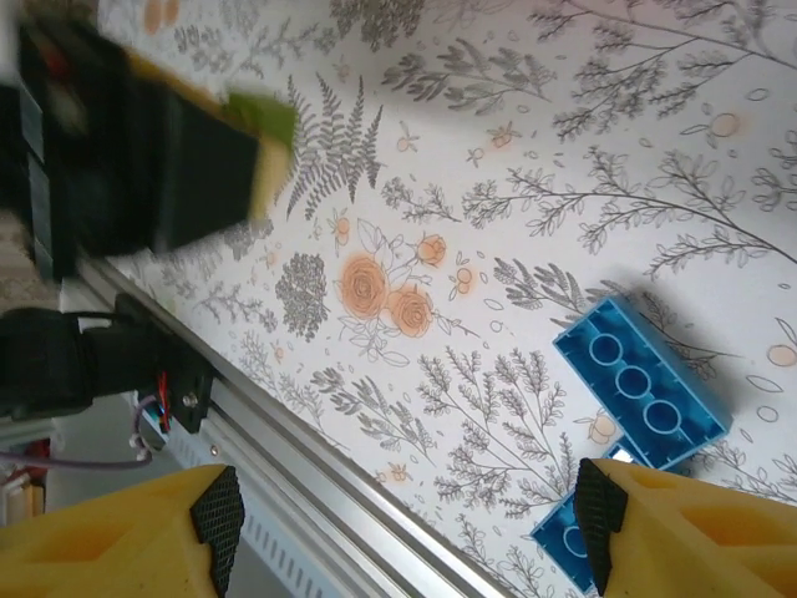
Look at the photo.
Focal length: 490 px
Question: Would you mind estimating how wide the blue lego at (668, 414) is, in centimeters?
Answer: 3.4

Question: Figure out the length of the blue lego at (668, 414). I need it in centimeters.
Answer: 6.3

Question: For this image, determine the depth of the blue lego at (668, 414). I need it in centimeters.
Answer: 18.4

